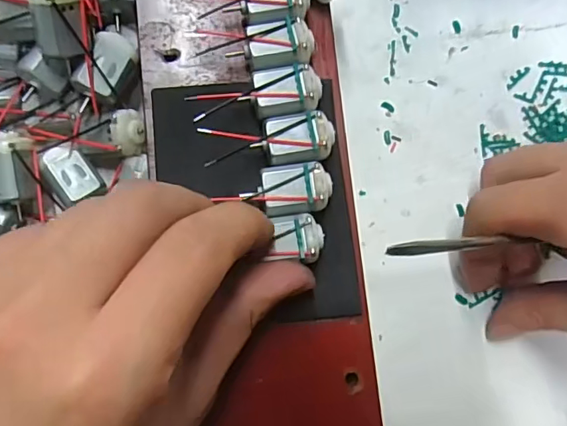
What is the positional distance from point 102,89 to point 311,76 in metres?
0.083

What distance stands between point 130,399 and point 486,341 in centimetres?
17.3

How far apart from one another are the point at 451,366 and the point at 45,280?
0.179 metres

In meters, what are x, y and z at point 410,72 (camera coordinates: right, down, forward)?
(0.062, -0.069, 0.251)

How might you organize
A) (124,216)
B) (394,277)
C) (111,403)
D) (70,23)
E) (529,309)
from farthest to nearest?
(394,277) → (529,309) → (70,23) → (124,216) → (111,403)

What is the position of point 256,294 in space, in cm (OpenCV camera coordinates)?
(-1.0, 2.9, 18.1)

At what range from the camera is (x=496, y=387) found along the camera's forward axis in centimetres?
23.5

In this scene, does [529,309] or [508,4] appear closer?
[529,309]

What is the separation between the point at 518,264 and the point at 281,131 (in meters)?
0.119

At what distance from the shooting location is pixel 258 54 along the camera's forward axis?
0.203 meters

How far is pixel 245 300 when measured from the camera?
0.179 meters

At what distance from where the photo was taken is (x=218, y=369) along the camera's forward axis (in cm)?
17.3

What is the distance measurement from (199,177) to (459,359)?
0.467 ft

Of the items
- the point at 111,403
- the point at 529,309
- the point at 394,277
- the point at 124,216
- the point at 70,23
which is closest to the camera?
the point at 111,403

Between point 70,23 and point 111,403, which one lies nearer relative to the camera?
point 111,403

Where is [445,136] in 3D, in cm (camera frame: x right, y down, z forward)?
(7.8, -3.7, 24.9)

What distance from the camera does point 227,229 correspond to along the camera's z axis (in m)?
0.149

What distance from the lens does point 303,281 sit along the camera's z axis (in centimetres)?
18.9

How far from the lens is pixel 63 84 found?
0.677ft

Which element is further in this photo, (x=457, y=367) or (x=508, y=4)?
(x=508, y=4)

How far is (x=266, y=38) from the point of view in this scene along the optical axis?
0.668ft

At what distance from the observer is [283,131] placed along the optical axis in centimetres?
19.9

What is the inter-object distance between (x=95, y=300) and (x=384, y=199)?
15.0cm
